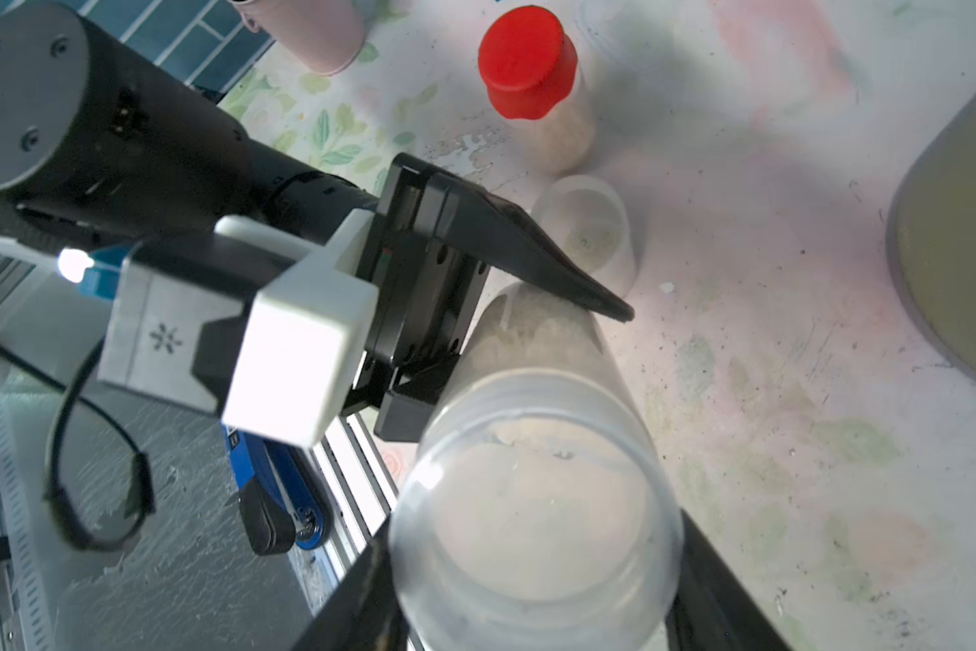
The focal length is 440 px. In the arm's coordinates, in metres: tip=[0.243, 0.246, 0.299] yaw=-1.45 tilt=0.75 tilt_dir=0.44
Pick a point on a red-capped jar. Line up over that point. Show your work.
Red-capped jar: pixel (528, 58)
Spot straight below the gripper: (623, 432)
Error right in the image ≈ -0.045 m
Error up in the image ≈ 0.240 m
Image right, in the arm's axes = (cos(yaw), sin(yaw)) = (cos(-1.45), sin(-1.45)) = (0.121, -0.993)
Image up, in the arm's axes = (-sin(yaw), cos(yaw)) = (0.993, 0.121)
Move = error right × image right + error up × image up = -0.045 × (0.121, -0.993) + 0.240 × (0.993, 0.121) = (0.233, 0.074) m
Target = tip + move = (0.243, 0.246) + (0.233, 0.074) = (0.476, 0.320) m
Length of the move = √(0.233² + 0.074²) = 0.244 m
Lined up to begin with (within 0.02 m)? 0.244 ≥ 0.02, so no
